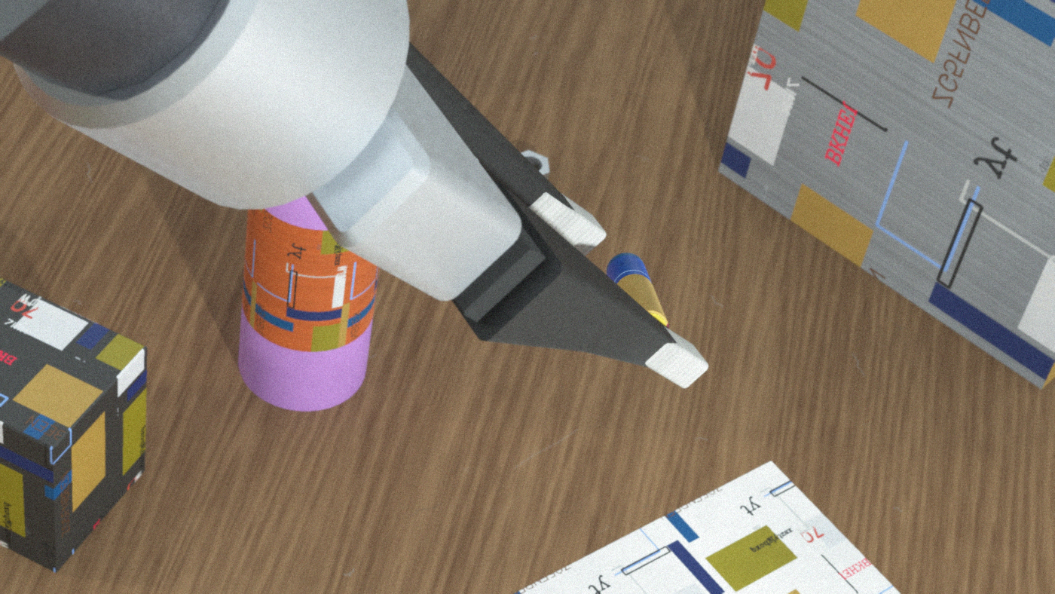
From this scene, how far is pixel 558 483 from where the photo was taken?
36.84 inches

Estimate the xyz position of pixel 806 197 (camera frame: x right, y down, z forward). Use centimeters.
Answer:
(14.6, -5.2, 107.1)

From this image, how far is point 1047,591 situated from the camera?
0.932 metres

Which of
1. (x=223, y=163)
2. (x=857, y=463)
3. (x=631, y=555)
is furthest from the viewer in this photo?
(x=857, y=463)

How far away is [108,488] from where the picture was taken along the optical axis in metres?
0.875

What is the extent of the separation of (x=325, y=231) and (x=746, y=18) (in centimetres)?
42.9

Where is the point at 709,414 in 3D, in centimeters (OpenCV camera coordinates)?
(8.7, 5.6, 98.0)

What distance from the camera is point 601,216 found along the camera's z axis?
3.505ft

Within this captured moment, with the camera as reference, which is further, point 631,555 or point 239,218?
point 239,218

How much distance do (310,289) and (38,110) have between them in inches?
10.05

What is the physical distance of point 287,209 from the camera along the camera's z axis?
859 millimetres

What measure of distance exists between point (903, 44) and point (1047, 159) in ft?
0.290

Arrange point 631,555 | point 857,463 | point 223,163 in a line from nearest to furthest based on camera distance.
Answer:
point 223,163, point 631,555, point 857,463

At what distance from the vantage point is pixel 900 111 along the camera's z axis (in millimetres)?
1001

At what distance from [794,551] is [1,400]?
1.167 feet

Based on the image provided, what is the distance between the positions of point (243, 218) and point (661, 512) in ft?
0.865

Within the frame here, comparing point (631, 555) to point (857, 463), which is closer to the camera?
point (631, 555)

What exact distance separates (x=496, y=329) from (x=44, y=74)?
0.360 feet

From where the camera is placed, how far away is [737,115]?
3.534ft

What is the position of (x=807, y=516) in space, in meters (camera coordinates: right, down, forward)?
(0.129, 0.101, 0.943)

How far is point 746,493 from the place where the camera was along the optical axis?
3.109ft

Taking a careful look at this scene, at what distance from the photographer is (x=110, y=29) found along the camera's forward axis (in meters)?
0.336

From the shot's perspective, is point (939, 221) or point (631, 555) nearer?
point (631, 555)
